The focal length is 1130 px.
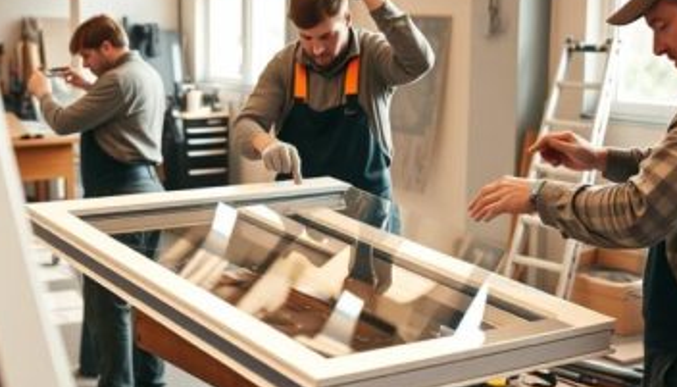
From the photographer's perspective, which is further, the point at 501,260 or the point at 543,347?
the point at 501,260

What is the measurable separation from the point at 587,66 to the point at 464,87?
3.17 ft

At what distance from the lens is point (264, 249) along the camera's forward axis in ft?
8.95

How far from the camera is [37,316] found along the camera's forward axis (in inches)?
17.2

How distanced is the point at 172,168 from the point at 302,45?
605 cm

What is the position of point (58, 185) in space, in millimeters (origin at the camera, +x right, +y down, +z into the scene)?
(-2210, -60, 8777)

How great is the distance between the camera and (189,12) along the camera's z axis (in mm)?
11119

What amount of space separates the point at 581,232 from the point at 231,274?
76 cm

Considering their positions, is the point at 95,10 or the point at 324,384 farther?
the point at 95,10

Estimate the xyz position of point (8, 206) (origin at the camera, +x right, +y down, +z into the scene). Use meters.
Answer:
(-0.13, 0.01, 0.44)

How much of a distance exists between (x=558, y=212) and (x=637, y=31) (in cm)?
438

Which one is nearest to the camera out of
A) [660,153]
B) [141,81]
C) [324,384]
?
[324,384]

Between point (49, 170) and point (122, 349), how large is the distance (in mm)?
3224

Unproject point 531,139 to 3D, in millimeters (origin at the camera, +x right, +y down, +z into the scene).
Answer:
(1099, -308, 6499)

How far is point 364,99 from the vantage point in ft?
11.6

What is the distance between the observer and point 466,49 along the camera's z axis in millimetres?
7027

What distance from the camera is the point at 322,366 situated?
1.74 m

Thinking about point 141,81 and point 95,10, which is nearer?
point 141,81

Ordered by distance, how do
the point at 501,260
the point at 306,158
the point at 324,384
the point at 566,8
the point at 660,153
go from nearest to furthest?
the point at 324,384 → the point at 660,153 → the point at 501,260 → the point at 306,158 → the point at 566,8

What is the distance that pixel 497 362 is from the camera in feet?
6.28

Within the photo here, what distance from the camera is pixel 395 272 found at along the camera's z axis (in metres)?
2.47

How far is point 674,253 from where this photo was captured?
2.13 meters

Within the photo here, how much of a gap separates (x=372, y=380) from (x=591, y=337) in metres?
0.49
